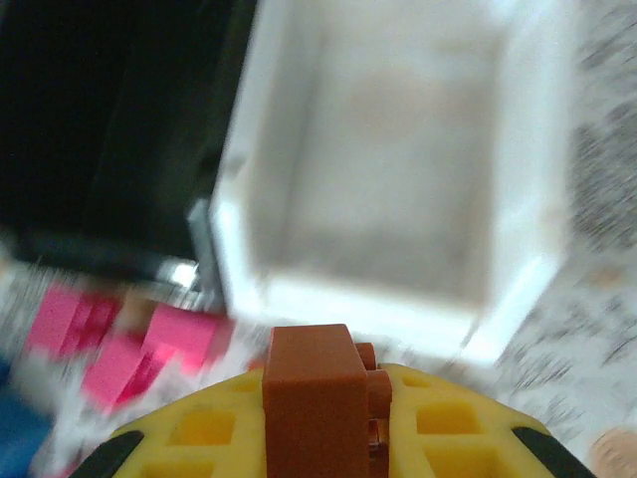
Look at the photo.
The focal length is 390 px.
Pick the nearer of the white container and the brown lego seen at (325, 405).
The brown lego sits closer.
